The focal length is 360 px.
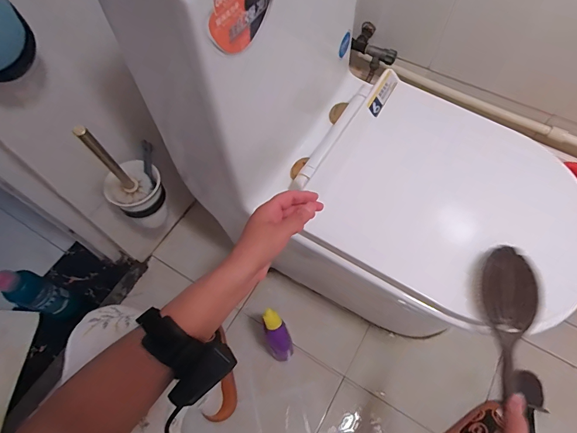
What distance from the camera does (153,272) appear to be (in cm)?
94.4

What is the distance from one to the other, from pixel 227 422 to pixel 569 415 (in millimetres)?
739

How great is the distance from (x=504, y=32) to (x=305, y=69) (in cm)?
46.4

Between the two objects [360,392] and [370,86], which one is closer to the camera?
[370,86]

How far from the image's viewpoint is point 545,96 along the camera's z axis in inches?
31.64

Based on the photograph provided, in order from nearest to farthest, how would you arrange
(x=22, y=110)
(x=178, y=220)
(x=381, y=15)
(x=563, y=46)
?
(x=22, y=110) → (x=563, y=46) → (x=381, y=15) → (x=178, y=220)

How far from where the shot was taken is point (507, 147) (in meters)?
0.637

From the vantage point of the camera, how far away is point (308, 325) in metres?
0.883

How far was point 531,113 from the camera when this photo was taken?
0.841 metres

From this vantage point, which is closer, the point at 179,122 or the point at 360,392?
the point at 179,122

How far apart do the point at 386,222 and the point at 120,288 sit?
657mm

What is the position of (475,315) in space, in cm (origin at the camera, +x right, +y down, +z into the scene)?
(25.7, 13.6, 49.9)

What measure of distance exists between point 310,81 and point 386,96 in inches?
5.56

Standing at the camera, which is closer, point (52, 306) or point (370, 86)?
point (370, 86)

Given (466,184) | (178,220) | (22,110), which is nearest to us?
(22,110)

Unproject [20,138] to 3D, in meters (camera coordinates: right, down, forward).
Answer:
(-0.420, -0.121, 0.569)

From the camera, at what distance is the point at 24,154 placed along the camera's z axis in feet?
1.951

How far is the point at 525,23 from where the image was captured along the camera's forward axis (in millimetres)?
727

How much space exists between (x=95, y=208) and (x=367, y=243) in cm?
53.8

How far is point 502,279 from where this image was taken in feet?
1.625

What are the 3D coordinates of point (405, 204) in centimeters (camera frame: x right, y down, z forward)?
(19.9, -2.0, 62.0)

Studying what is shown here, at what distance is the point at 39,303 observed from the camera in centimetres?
73.9

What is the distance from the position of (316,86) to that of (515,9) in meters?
0.444
